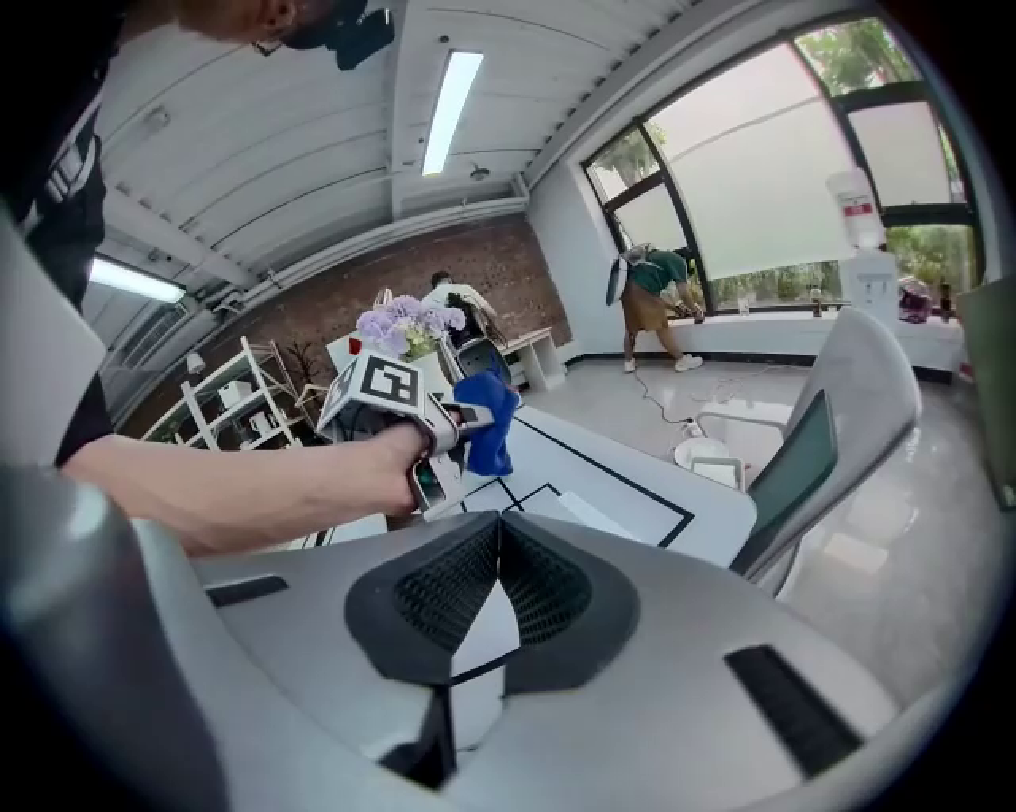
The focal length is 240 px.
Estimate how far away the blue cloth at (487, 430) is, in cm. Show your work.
Physical span ≈ 14.9 cm
Opposite edges: (487, 371), (487, 474)
Span in pixels = 474 − 371 = 103 px
Depth = focal length × physical span / span in pixels = 240 × 14.9 / 103 = 34.7 cm
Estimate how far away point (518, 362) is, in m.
3.356
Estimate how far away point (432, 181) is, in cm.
216.2
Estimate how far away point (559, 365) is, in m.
3.079
